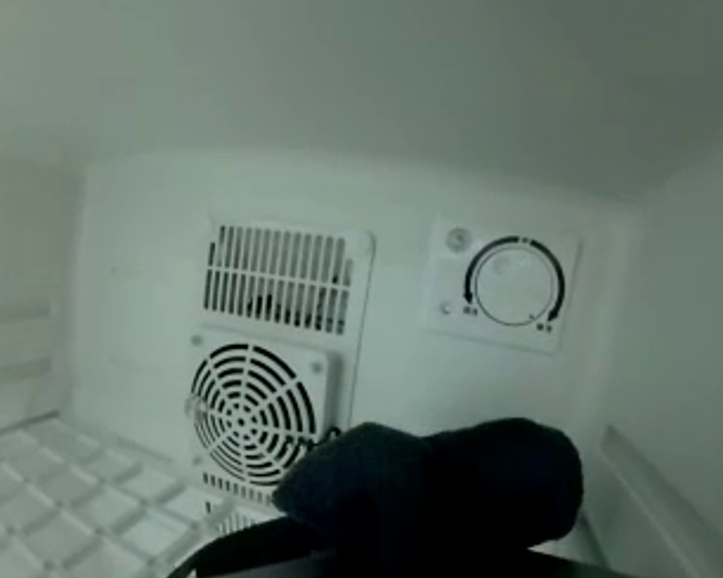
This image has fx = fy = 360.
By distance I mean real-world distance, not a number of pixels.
* **est. distance point (197,255) to point (523,97):** 18.1 cm
* **distance point (230,404) to point (497,461):** 15.2 cm
* **depth to point (324,498):** 8.1 cm
* **extra depth of point (237,149) over point (523,97):** 9.5 cm
